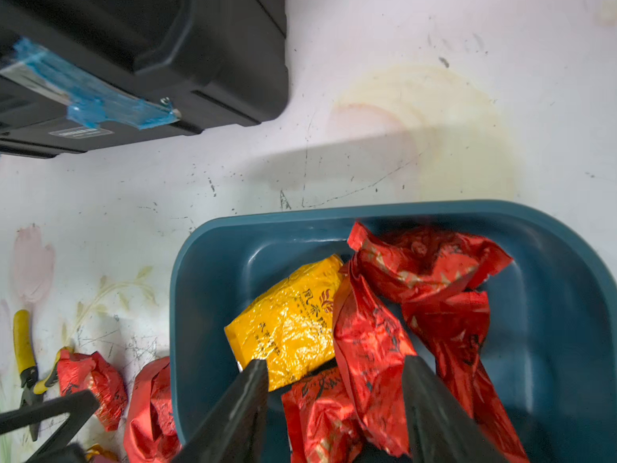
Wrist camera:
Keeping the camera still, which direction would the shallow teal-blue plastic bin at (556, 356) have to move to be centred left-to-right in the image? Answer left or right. left
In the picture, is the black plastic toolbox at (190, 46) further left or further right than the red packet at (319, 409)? left
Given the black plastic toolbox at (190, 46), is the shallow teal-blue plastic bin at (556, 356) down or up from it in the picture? down
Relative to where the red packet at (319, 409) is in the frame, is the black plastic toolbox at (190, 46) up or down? up
